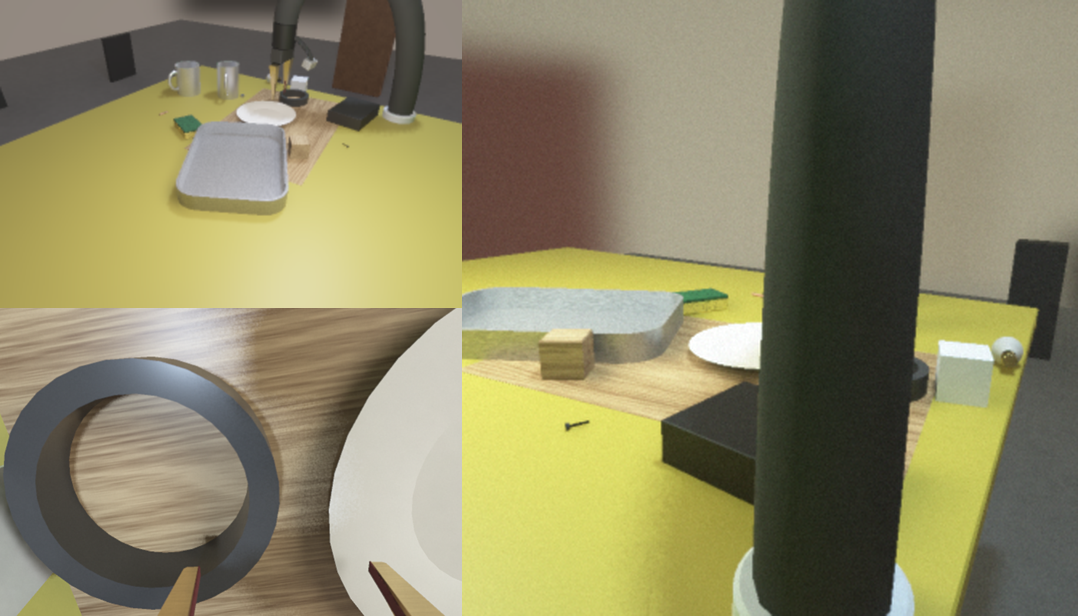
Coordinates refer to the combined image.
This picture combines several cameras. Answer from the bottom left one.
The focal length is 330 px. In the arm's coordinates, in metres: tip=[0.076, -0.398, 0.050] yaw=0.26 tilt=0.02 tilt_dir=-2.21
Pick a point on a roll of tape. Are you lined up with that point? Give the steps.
Roll of tape: at (80, 537)
Where the gripper would land: (277, 530)
Gap right in the picture ≈ -0.083 m
Gap up in the picture ≈ 0.007 m (measured parallel to the ground, though from here the point appears below the landing spot)
Picture right, in the arm's axes = (cos(yaw), sin(yaw)) = (cos(0.26), sin(0.26)) = (0.966, 0.257)
Picture up, in the arm's axes = (-sin(yaw), cos(yaw)) = (-0.257, 0.966)
Move = gap right * picture right + gap up * picture up = -0.083 * (0.966, 0.257) + 0.007 * (-0.257, 0.966) = (-0.082, -0.015) m
Target = tip + move = (0.076, -0.398) + (-0.082, -0.015) = (-0.006, -0.413) m
Distance to move = sqrt((-0.082)^2 + (-0.015)^2) = 0.083 m
Lined up (within 0.02 m)? 0.083 >= 0.02, so no
